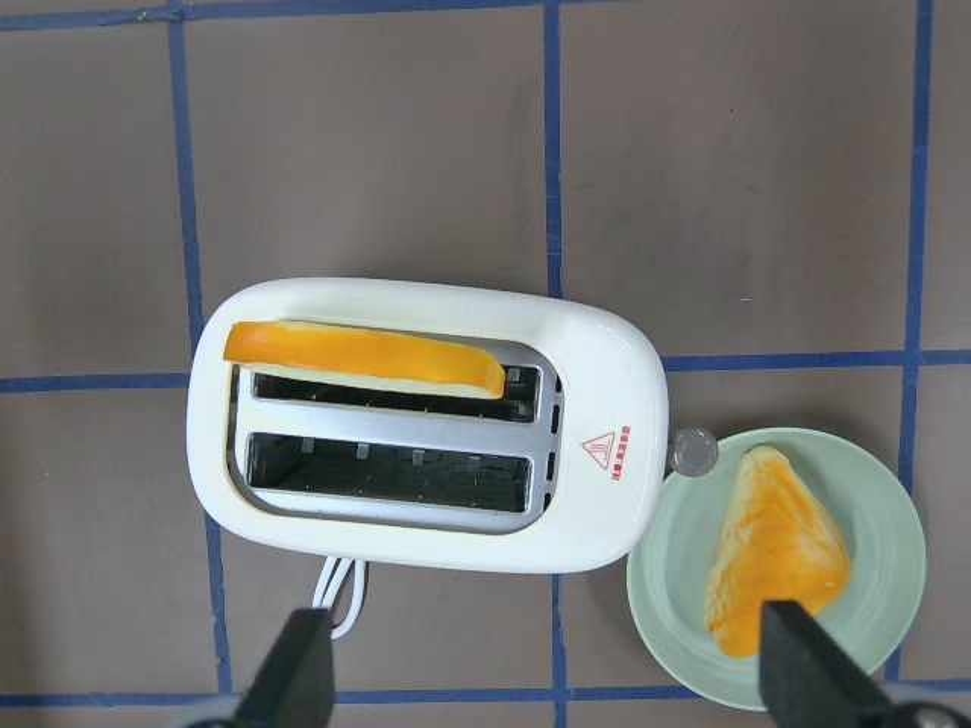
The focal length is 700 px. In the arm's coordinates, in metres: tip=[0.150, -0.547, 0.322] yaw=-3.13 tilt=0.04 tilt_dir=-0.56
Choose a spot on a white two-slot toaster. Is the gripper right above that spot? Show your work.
White two-slot toaster: at (537, 481)
Going straight down, the gripper lands at: (527, 467)
Offset right in the image ≈ 0.004 m
Offset up in the image ≈ -0.007 m
Image right, in the arm's axes = (cos(yaw), sin(yaw)) = (cos(-3.13), sin(-3.13)) = (-1.000, -0.012)
Image up, in the arm's axes = (-sin(yaw), cos(yaw)) = (0.012, -1.000)
Move = offset right · image right + offset up · image up = 0.004 · (-1.000, -0.012) + (-0.007) · (0.012, -1.000) = (-0.004, 0.007) m
Target = tip + move = (0.150, -0.547) + (-0.004, 0.007) = (0.146, -0.540) m
Length of the move = √((-0.004)² + 0.007²) = 0.008 m
Lined up (within 0.02 m)? 0.008 < 0.02, so yes
